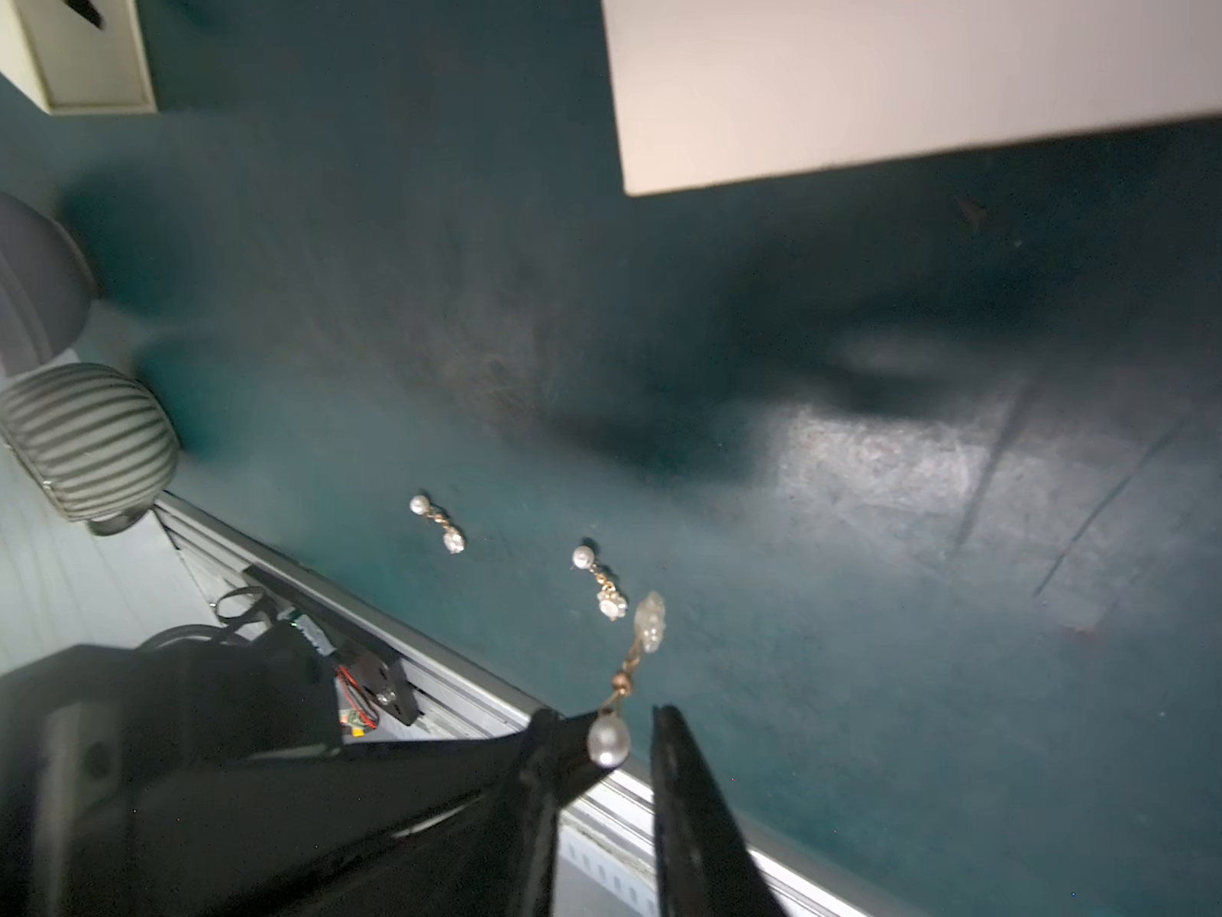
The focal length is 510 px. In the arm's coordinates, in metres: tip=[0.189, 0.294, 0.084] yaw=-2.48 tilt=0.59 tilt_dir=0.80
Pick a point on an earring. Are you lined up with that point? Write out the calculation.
Earring: at (421, 504)
Where the gripper would land: (733, 519)
Error right in the picture ≈ -0.139 m
Error up in the picture ≈ -0.049 m (measured parallel to the ground, though from here the point appears above the landing spot)
Picture right, in the arm's axes = (cos(yaw), sin(yaw)) = (cos(-2.48), sin(-2.48)) = (-0.789, -0.614)
Picture up, in the arm's axes = (-sin(yaw), cos(yaw)) = (0.614, -0.789)
Move = error right × picture right + error up × picture up = -0.139 × (-0.789, -0.614) + (-0.049) × (0.614, -0.789) = (0.080, 0.124) m
Target = tip + move = (0.189, 0.294) + (0.080, 0.124) = (0.269, 0.418) m
Length of the move = √(0.080² + 0.124²) = 0.148 m
Lined up (within 0.02 m)? 0.148 ≥ 0.02, so no
